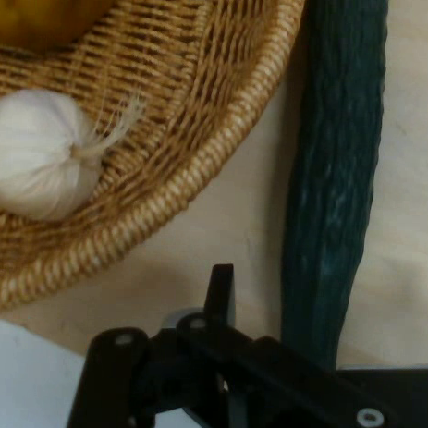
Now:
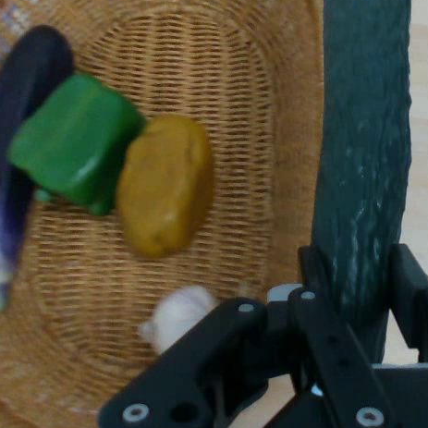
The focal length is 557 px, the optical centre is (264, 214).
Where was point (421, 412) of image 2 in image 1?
on the gripper
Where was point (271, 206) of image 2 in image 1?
[206, 19]
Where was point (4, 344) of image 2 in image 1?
out of view
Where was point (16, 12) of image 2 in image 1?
out of view
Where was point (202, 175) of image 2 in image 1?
out of view
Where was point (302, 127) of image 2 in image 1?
out of view
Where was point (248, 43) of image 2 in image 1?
out of view
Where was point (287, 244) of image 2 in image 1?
[219, 75]
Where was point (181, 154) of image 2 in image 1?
out of view
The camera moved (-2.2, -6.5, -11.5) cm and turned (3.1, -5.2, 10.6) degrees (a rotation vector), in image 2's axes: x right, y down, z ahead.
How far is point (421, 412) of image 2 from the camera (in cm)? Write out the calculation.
In image 1: it moves with the camera, so can't triangulate
Depth by eye: about 10.4 cm
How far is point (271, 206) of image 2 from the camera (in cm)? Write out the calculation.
In image 1: (206, 19)
Lens distortion: small
Without the rotation = (206, 19) rotated by (-3.1, 5.2, -10.6) degrees = (226, 62)
Disparity in y = 62 - 206 = -144 px
Pixels from centre = 62 - 214 = -152 px
Depth = (focal length * move down - pixels from centre * move ahead) / disparity = (557 * (-6.5) - (-152) * (-11.5)) / (-144) = (-3620.5 - 1748) / (-144) = -5368.5 / (-144) = 37.3 cm
